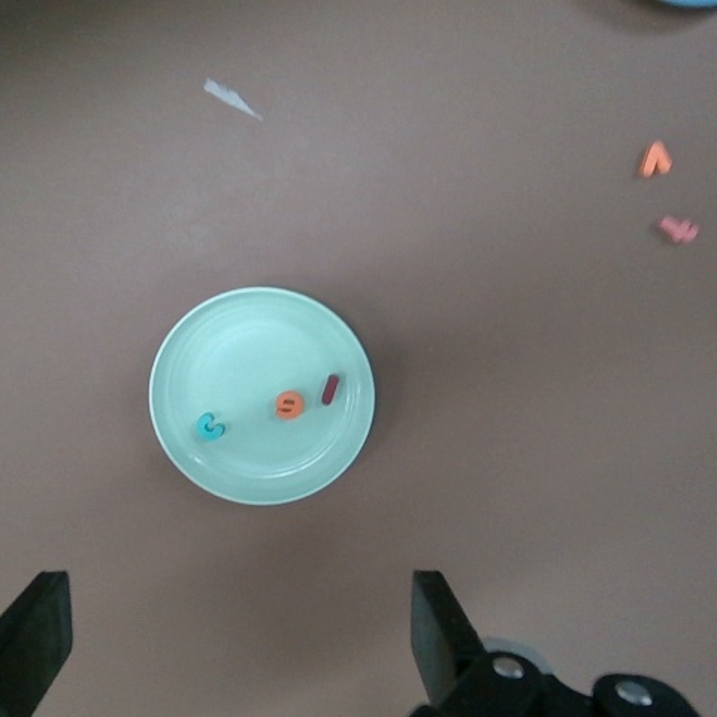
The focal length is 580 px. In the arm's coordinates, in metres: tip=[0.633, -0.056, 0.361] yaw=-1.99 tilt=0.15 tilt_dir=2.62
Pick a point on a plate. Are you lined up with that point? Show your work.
Plate: at (253, 344)
Where the gripper would land: (273, 338)
Error right in the picture: about -0.018 m
Error up in the picture: about -0.005 m
Picture right, in the arm's axes = (cos(yaw), sin(yaw)) = (cos(-1.99), sin(-1.99)) = (-0.407, -0.913)
Picture up, in the arm's axes = (-sin(yaw), cos(yaw)) = (0.913, -0.407)
Move = error right * picture right + error up * picture up = -0.018 * (-0.407, -0.913) + (-0.005) * (0.913, -0.407) = (0.003, 0.018) m
New position = tip + move = (0.633, -0.056) + (0.003, 0.018) = (0.636, -0.038) m
Distance to move = sqrt(0.003^2 + 0.018^2) = 0.018 m
Lined up (within 0.02 m)? 0.018 < 0.02, so yes
